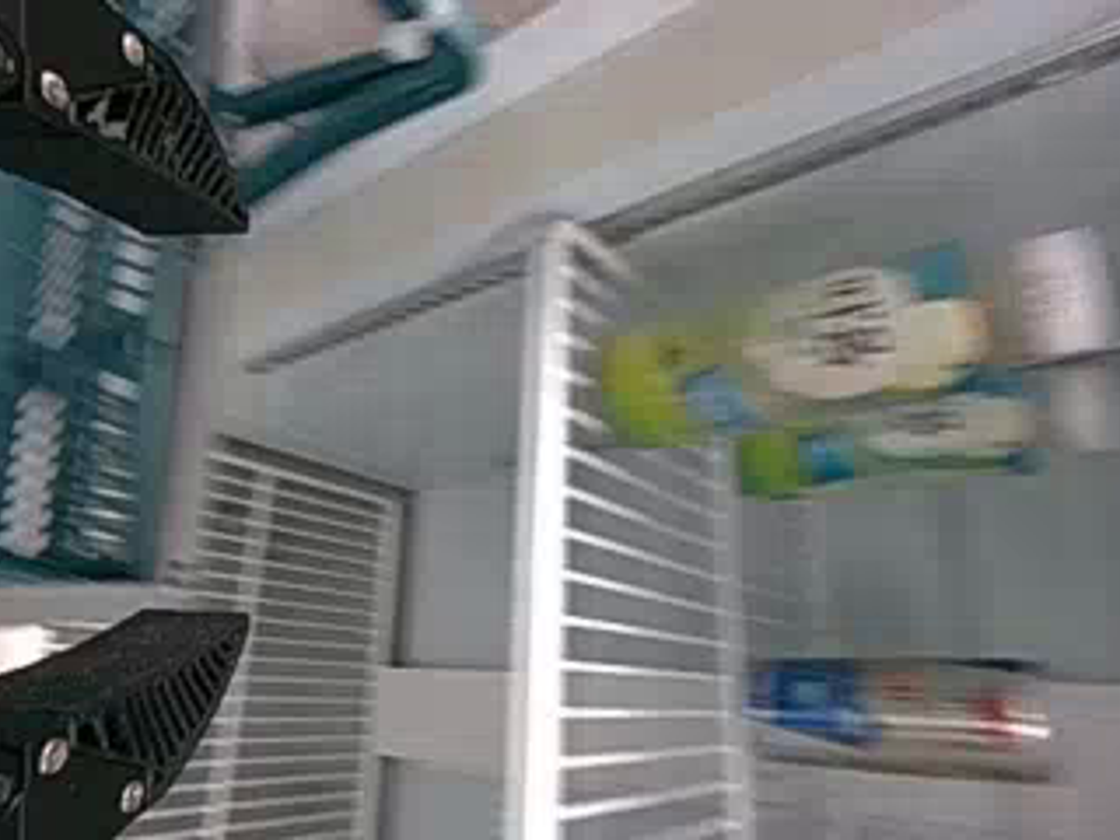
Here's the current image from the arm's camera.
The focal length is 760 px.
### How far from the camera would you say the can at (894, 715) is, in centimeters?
~34.5 centimeters.

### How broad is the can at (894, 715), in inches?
~2.0 inches.

